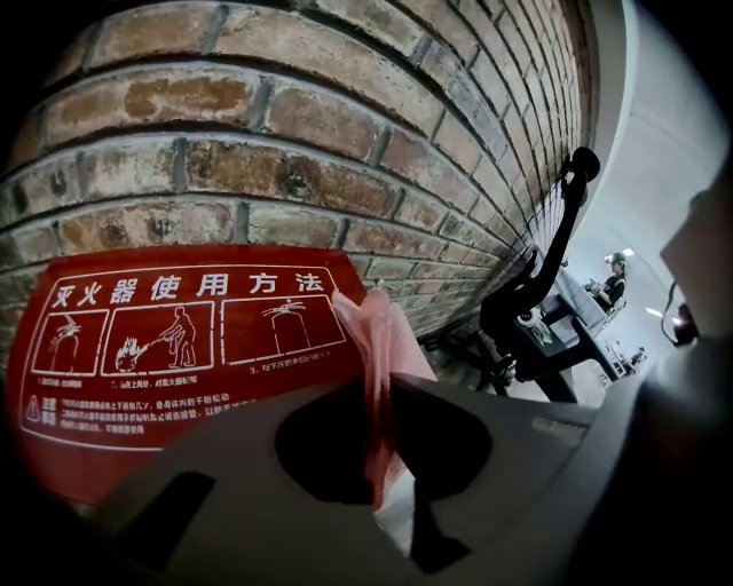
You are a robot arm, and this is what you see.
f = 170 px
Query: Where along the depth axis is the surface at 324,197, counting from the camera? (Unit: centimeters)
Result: 17.5
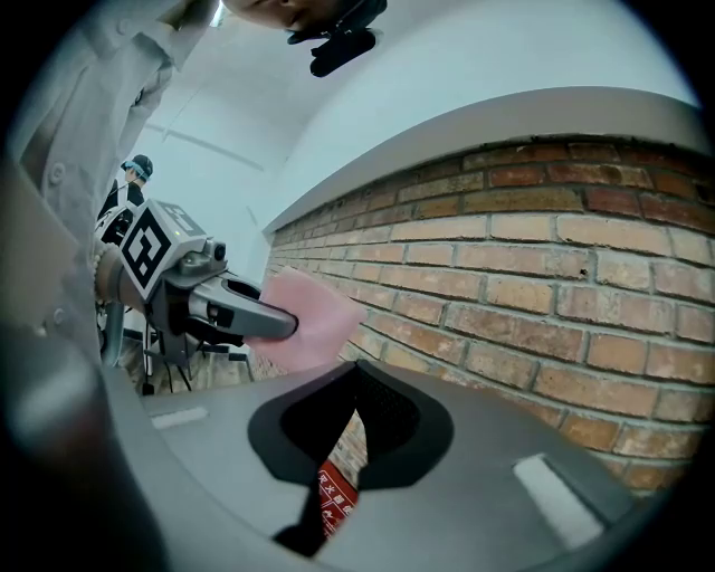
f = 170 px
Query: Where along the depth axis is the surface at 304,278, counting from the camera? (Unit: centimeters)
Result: 16.5
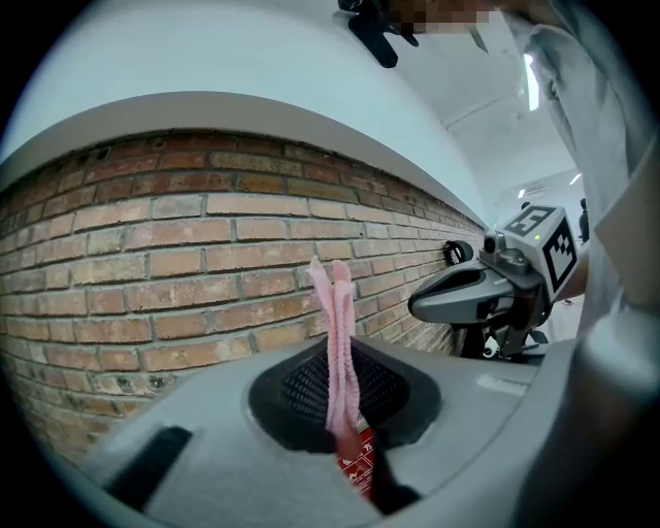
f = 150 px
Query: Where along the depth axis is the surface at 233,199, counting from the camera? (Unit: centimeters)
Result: 29.3
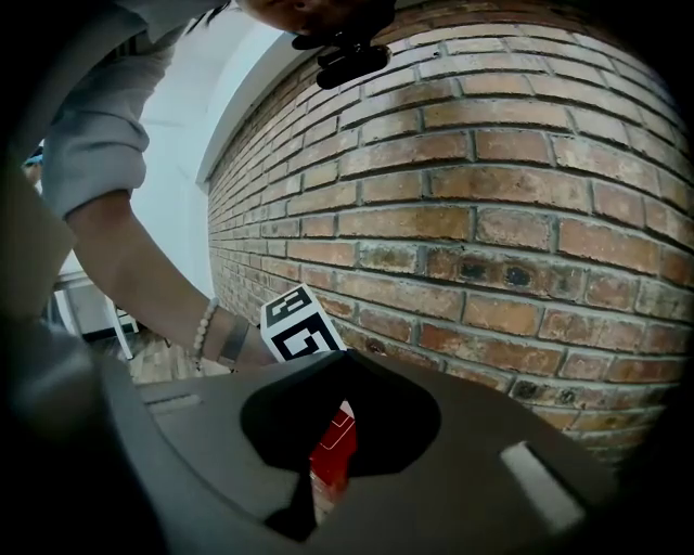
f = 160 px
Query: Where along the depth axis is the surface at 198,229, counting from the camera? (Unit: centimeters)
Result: 127.8
